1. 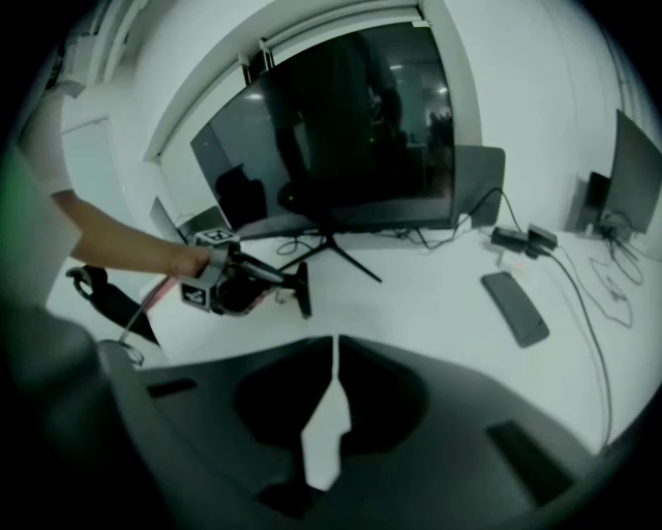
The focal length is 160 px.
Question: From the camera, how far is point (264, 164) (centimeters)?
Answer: About 29.0 cm.

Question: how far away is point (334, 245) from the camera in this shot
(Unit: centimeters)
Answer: About 46.1 cm.

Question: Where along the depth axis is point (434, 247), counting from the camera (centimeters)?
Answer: About 37.4 cm.

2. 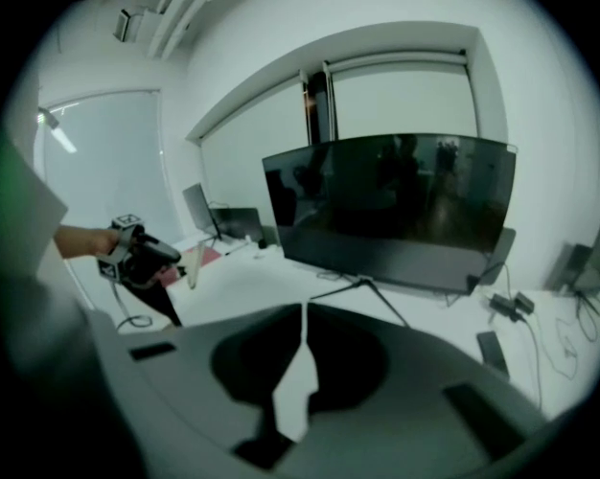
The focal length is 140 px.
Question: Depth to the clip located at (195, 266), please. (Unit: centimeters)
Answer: About 27.5 cm.

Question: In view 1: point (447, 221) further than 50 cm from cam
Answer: Nope.

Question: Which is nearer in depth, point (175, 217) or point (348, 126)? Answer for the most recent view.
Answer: Point (348, 126).

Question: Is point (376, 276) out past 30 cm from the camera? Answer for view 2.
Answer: Yep.

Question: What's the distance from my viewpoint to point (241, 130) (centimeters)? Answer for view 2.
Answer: About 86.8 cm.

